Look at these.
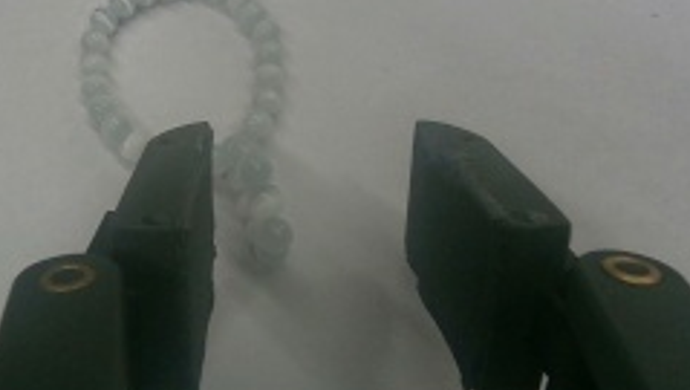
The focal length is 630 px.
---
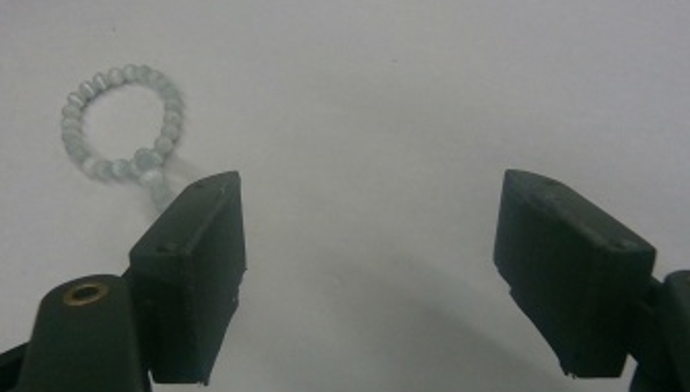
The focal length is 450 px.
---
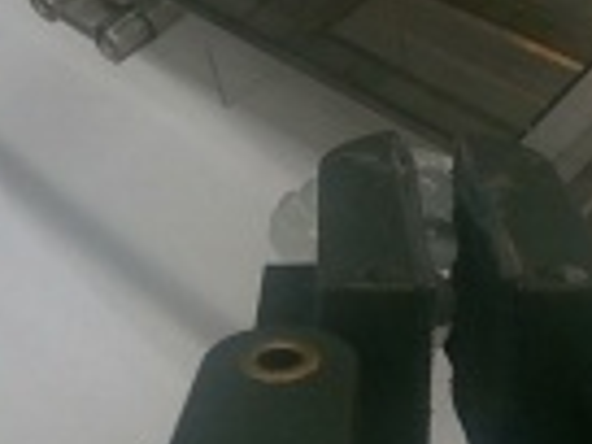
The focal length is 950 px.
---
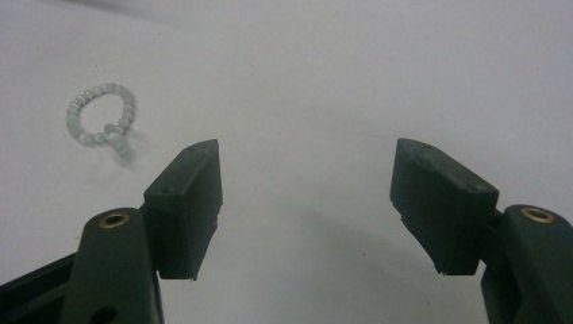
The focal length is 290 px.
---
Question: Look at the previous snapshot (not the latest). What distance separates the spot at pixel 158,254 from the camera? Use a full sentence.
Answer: The distance from the camera to the spot at pixel 158,254 is 27.9 centimeters.

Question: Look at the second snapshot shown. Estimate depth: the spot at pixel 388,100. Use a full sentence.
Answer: The spot at pixel 388,100 lies at roughly 16.3 centimeters from the camera.

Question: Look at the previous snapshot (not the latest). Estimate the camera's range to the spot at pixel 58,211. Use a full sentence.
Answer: Along the camera's viewing axis, the spot at pixel 58,211 is 29.6 centimeters out.

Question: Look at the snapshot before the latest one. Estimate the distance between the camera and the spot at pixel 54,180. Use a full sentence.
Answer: Seen from the camera, the spot at pixel 54,180 lies at a depth of 30.6 centimeters.

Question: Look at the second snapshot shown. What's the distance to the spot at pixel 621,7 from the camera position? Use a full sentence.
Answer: The camera sees the spot at pixel 621,7 at a depth of 18.4 centimeters.

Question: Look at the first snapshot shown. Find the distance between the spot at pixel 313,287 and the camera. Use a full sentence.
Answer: The camera is separated from the spot at pixel 313,287 by 11.3 centimeters.

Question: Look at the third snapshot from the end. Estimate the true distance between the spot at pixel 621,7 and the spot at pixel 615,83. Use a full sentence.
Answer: The direct distance between the spot at pixel 621,7 and the spot at pixel 615,83 works out to 4.3 centimeters.

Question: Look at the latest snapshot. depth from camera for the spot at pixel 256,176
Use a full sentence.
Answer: Seen from the camera, the spot at pixel 256,176 lies at a depth of 15.7 centimeters.

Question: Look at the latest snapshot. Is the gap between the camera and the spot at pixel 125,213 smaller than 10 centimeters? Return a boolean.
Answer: True

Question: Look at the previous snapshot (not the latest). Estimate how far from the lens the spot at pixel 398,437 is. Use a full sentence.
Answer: The camera is separated from the spot at pixel 398,437 by 8.2 centimeters.

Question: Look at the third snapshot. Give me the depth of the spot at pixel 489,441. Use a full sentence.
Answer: The distance between the lens and the spot at pixel 489,441 is 8.3 centimeters.

